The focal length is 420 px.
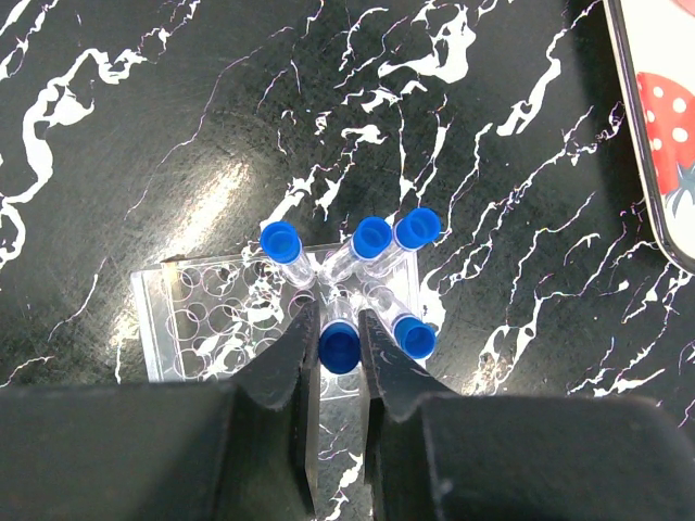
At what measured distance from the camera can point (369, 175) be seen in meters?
0.230

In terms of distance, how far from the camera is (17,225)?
0.213 metres

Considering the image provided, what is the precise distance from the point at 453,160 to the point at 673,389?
20.9 centimetres

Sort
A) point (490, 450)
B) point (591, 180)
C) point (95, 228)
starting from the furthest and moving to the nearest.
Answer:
point (591, 180)
point (95, 228)
point (490, 450)

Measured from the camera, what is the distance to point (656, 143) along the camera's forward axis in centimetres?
24.2

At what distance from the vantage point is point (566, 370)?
0.260 meters

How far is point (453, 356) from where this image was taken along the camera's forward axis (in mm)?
250

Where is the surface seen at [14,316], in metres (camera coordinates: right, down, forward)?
(-0.175, 0.027, 0.219)

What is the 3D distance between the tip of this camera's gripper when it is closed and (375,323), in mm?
24

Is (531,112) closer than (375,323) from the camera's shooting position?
No

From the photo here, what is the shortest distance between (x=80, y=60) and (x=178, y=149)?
0.061m

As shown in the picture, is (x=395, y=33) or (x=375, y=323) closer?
(x=375, y=323)

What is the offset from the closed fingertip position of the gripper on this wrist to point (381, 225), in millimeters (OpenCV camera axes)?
(14, -33, 4)

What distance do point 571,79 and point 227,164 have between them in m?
0.196

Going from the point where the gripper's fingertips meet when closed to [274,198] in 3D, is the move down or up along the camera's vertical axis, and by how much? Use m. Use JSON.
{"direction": "up", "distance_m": 0.055}

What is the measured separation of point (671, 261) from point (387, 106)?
18.5cm

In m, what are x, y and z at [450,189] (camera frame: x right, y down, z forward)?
(0.056, -0.042, 0.236)

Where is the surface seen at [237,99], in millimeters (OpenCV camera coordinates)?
(-57, -85, 217)

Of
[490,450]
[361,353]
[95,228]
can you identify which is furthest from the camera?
[95,228]

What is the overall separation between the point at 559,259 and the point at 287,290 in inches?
6.32

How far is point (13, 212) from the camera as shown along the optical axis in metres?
0.212

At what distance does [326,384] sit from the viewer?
0.243 meters

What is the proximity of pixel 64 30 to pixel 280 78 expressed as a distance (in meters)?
0.105

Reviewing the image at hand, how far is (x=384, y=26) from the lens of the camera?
0.220 meters

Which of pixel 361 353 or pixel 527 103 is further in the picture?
pixel 527 103

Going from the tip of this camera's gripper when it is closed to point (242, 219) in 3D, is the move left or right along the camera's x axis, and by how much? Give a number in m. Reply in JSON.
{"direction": "left", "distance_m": 0.055}

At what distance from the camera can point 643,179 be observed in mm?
231
